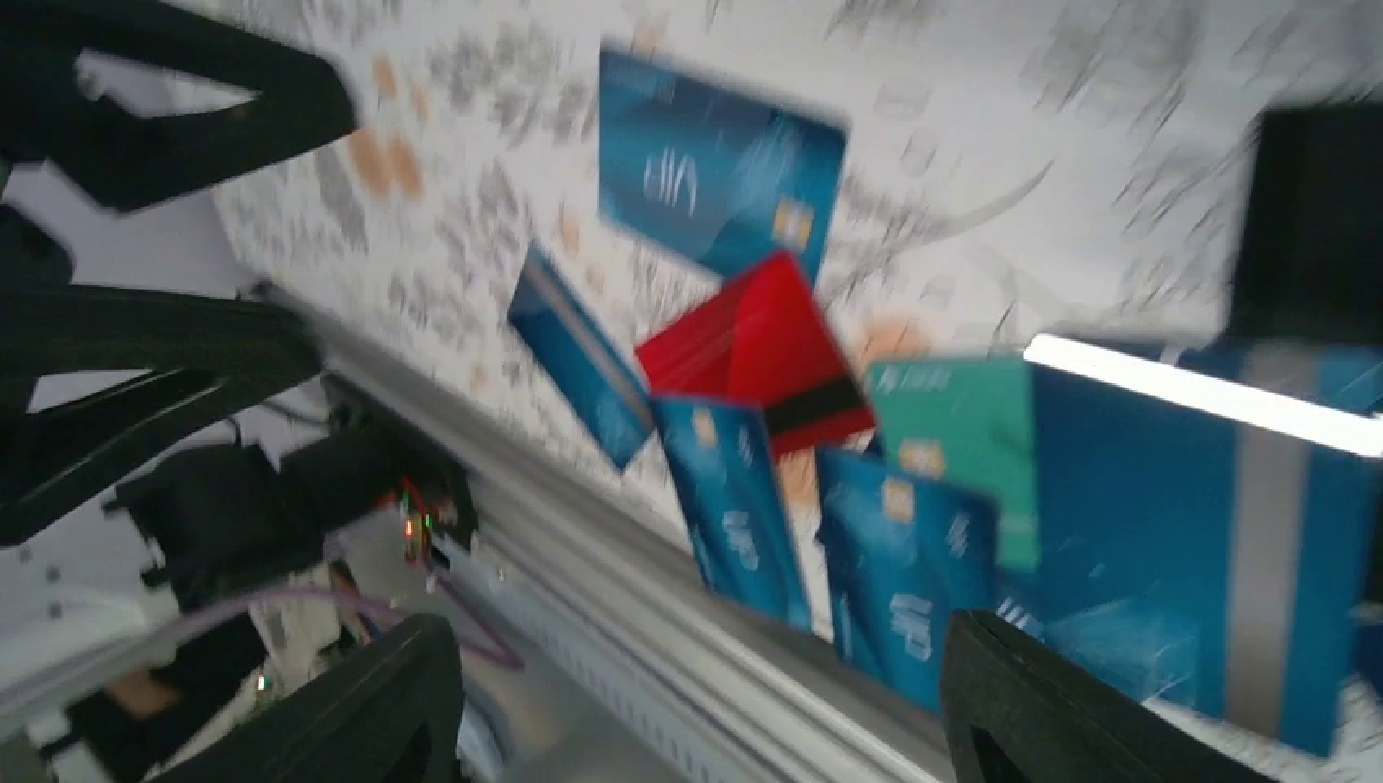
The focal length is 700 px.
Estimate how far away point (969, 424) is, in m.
0.163
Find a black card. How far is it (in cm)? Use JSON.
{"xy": [1315, 221], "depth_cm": 10.6}
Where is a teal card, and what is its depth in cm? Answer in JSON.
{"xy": [954, 441], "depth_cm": 16.8}
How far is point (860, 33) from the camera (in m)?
0.144
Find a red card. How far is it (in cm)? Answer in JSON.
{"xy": [759, 351], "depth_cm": 20.3}
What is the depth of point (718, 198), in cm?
19.0
